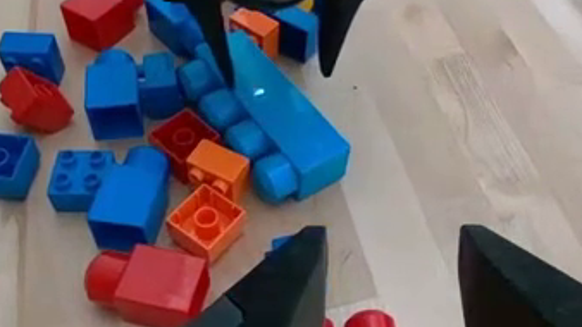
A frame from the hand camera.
Operator: I need to line up with the small blue block located at [81, 169]. How far sideways? In m, please.
Robot: 0.161 meters to the left
Operator: I need to line up with the red one-stud block located at [150, 281]. How far sideways? In m, please.
Robot: 0.105 meters to the left
Operator: How far do you have to raise or lower the gripper, in its own frame, to point straight at the red one-stud block located at [150, 281]? In m, please.
Robot: 0.104 meters down
